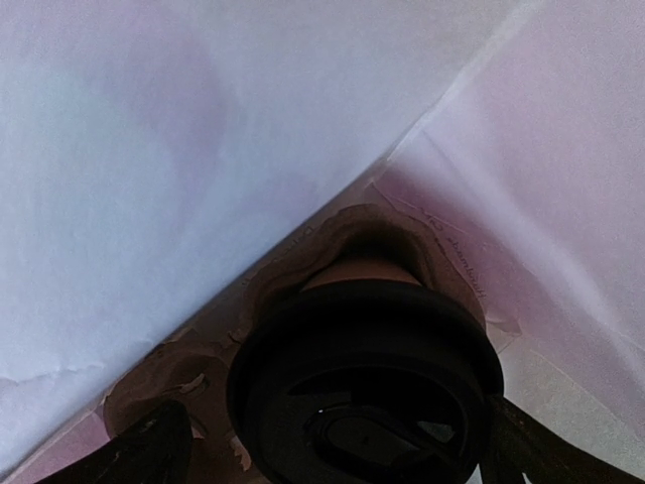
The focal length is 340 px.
**Range to the spot at pixel (374, 421)? Measure in mm.**
81 mm.

**closer one? the spot at pixel (574, 429) / the spot at pixel (522, 434)**
The spot at pixel (522, 434).

**What is the distance between the spot at pixel (574, 429) and the spot at pixel (374, 421), measured point to point? Measure in mm.**
232 mm.

**How far do you reckon the spot at pixel (316, 368) is from the spot at pixel (135, 430)? Measure in mm.**
52 mm.

